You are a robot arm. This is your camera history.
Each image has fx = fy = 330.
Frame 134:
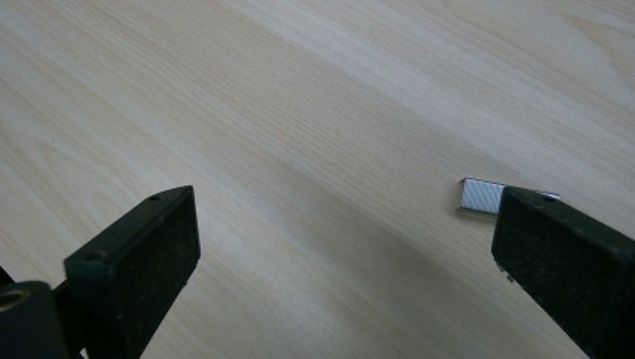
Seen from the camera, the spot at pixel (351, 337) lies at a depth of 5.4 inches.
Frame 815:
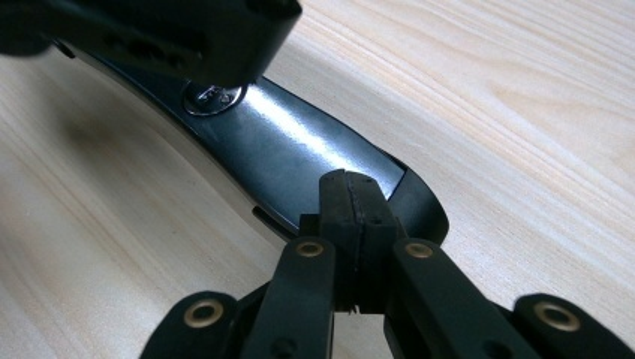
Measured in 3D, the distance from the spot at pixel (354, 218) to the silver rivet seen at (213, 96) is 3.5 inches.
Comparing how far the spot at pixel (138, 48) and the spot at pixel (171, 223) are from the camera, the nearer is the spot at pixel (138, 48).
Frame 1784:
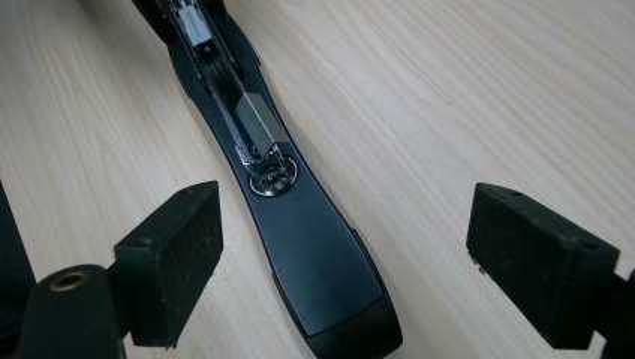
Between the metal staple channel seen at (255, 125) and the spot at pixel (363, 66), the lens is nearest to the metal staple channel seen at (255, 125).
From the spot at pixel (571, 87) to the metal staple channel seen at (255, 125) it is 7.8 inches.
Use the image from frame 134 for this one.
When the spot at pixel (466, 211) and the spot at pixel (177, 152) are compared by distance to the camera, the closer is the spot at pixel (466, 211).
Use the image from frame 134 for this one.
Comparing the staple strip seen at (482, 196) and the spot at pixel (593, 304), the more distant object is the staple strip seen at (482, 196).
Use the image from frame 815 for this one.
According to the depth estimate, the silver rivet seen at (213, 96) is 5.2 inches from the camera.
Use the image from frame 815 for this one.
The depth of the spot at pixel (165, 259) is 4.8 inches.
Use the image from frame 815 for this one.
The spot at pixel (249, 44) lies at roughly 2.6 inches from the camera.
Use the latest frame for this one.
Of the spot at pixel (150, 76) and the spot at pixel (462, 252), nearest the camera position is the spot at pixel (462, 252).
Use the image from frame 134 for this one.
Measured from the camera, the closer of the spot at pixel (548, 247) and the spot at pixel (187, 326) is the spot at pixel (548, 247).
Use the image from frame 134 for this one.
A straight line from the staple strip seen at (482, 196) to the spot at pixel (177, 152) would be 5.7 inches long.
